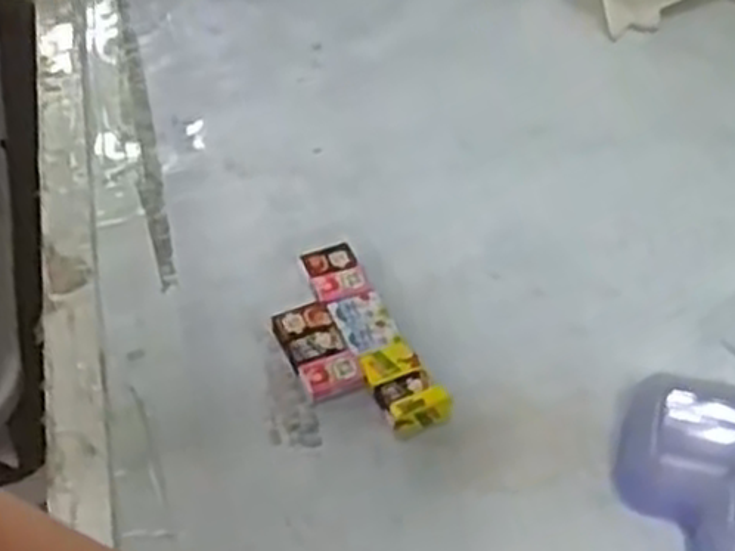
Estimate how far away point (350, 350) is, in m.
0.468
